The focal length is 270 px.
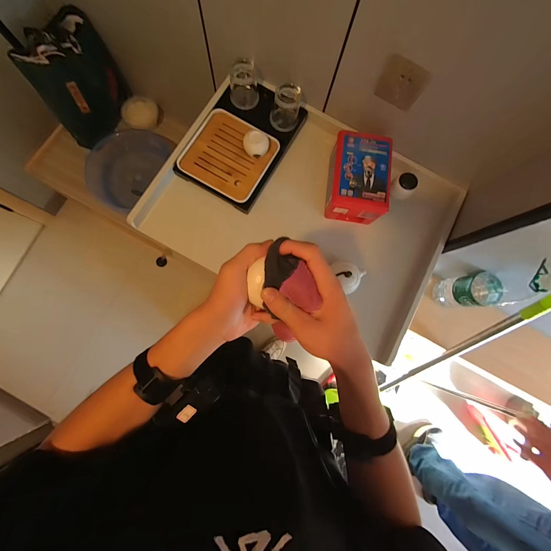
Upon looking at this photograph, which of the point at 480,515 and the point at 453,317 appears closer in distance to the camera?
the point at 453,317

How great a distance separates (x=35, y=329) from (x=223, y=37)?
186.0cm

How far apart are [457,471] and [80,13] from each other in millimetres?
2107

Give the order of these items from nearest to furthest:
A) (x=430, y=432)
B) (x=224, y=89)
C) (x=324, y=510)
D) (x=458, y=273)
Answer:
1. (x=324, y=510)
2. (x=224, y=89)
3. (x=458, y=273)
4. (x=430, y=432)

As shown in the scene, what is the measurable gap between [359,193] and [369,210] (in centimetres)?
5.0

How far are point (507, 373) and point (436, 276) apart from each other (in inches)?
18.37

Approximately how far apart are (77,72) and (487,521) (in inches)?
77.98

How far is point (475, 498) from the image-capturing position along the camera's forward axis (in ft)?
3.12

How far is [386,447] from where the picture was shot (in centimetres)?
31.6

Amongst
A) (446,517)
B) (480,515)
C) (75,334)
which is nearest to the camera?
(480,515)

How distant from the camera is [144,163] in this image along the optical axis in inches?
40.51

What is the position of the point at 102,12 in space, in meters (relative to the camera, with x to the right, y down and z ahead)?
(-0.596, -0.909, 0.922)

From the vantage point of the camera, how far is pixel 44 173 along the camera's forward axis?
104.5 centimetres

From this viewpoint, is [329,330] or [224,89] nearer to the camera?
[329,330]

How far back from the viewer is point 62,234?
1.48 meters

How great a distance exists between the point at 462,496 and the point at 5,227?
2.31m

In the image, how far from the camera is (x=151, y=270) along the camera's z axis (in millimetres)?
1445

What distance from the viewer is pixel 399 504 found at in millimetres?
303

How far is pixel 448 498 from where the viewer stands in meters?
1.06

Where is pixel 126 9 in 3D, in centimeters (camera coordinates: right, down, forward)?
(-52.9, -94.7, 94.9)

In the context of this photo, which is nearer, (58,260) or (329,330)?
(329,330)

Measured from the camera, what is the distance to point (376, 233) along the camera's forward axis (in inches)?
29.41

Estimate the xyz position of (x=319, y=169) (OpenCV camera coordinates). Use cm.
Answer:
(12.0, -28.9, 73.2)
